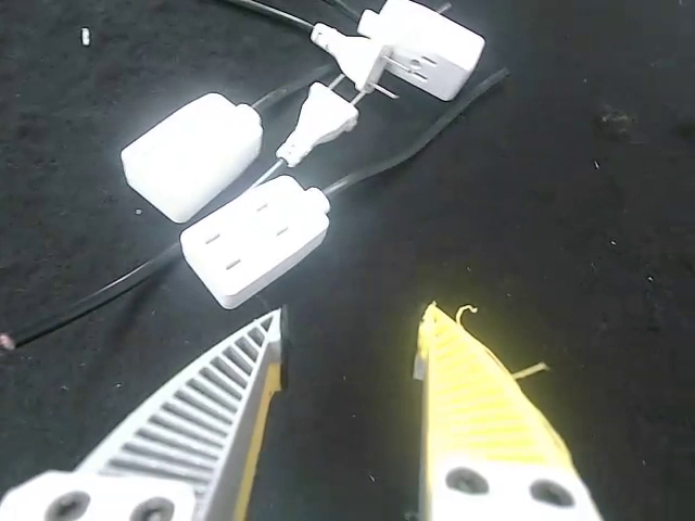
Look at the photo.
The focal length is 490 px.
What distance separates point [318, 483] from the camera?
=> 0.164 m.
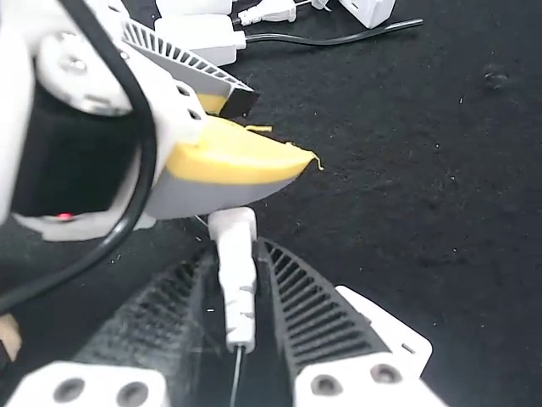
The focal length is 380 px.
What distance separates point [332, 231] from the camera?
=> 0.209 m.
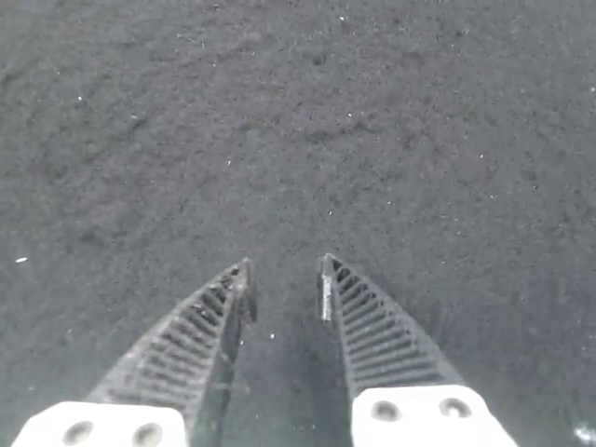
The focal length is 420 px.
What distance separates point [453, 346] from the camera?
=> 0.161 m.
